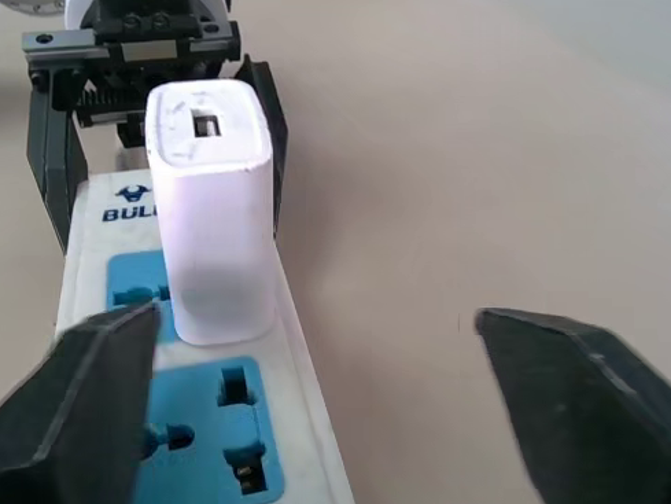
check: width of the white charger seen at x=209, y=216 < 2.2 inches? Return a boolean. true
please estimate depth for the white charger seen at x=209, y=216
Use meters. Somewhere near 0.110 meters.
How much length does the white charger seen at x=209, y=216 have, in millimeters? 62 millimeters.
